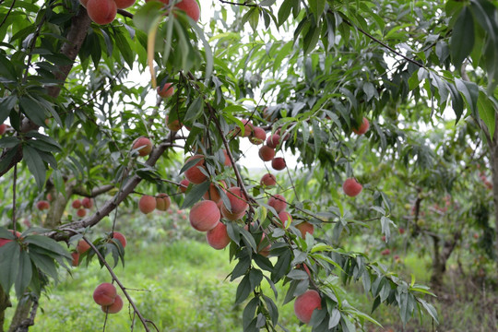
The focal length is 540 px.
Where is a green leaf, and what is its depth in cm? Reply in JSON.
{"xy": [462, 37], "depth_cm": 85.2}
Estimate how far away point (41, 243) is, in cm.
101.4
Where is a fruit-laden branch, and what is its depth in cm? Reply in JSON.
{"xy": [112, 201], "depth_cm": 179.2}
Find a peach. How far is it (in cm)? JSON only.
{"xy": [307, 305], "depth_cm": 122.7}
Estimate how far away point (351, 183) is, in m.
2.094
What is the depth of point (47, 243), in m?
1.020
